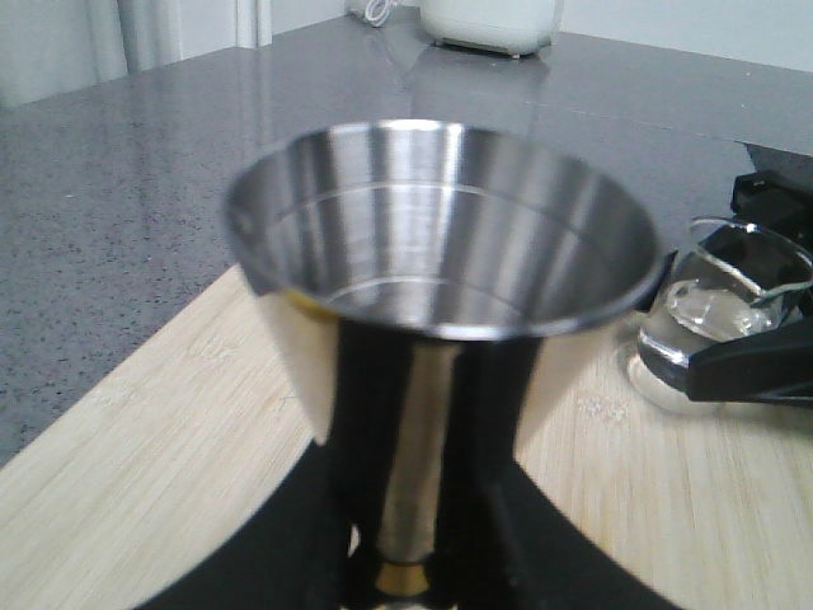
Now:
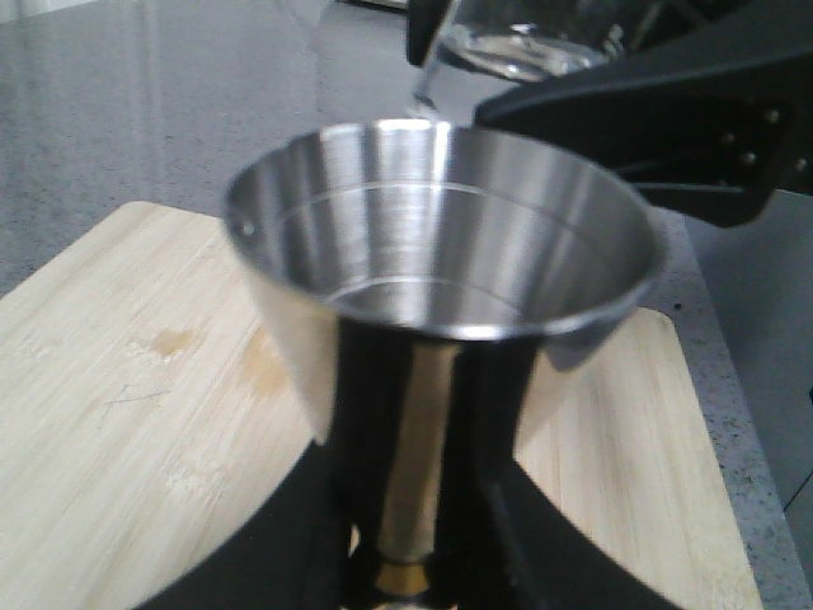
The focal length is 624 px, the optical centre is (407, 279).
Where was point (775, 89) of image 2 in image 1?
out of view
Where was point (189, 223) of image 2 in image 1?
hidden
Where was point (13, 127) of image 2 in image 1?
[154, 162]
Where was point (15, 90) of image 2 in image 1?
[153, 129]
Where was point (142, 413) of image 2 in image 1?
hidden
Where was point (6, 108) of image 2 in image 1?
[147, 145]
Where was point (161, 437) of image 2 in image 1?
hidden
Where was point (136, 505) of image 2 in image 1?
hidden
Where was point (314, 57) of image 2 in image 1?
[409, 98]
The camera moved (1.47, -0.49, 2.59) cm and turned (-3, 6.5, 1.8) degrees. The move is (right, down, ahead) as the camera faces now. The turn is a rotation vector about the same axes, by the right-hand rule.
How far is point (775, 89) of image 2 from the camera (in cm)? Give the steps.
Match in image 1: out of view, so can't triangulate
Estimated depth ≈ 12.7 cm
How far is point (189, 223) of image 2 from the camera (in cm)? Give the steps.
Match in image 1: hidden, so can't triangulate
Estimated depth ≈ 31.1 cm
